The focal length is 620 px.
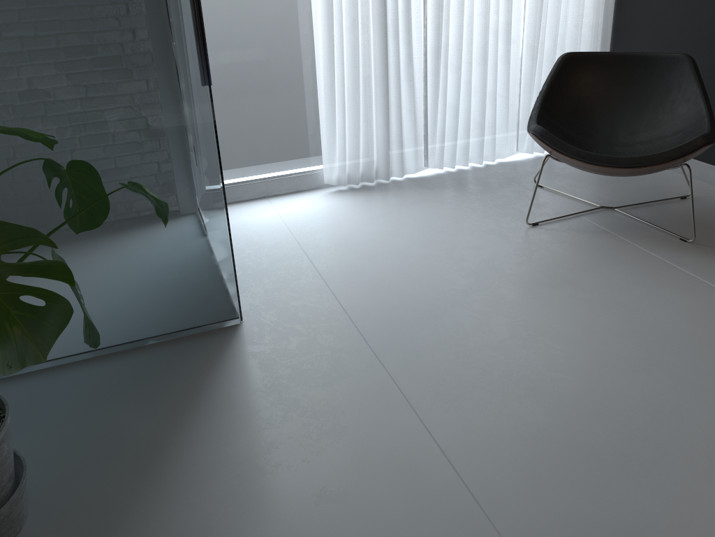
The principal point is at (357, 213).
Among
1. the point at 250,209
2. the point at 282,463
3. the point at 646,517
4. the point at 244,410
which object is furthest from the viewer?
the point at 250,209

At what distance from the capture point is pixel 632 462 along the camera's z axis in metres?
1.51

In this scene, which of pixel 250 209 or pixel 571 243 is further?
pixel 250 209

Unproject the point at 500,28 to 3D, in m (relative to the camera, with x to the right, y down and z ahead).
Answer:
(0.79, -1.03, 3.43)

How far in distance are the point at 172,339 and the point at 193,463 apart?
1.99 feet

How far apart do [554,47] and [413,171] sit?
3.53ft

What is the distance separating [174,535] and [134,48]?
1.27 meters

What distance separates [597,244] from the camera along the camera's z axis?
2.62 m

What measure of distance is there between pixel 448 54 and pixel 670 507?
2.49 meters

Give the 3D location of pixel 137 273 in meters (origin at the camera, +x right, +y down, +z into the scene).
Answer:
(-0.71, 0.19, 1.99)

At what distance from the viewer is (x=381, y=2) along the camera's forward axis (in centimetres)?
310

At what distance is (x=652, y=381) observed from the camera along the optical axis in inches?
70.3

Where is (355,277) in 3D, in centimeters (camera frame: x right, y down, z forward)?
(-1, 25, 246)

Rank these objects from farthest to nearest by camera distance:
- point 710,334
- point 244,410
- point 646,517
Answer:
point 710,334 → point 244,410 → point 646,517

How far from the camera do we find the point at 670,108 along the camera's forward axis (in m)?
2.89

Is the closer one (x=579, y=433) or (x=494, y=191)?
(x=579, y=433)

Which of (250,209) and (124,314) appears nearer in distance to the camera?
(124,314)

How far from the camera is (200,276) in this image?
2.07m

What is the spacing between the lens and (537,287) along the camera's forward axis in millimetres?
2318

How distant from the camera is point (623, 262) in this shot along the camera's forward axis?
97.0 inches

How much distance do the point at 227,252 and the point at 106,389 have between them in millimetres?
556

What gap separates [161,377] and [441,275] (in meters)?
1.11

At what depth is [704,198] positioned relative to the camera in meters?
3.03
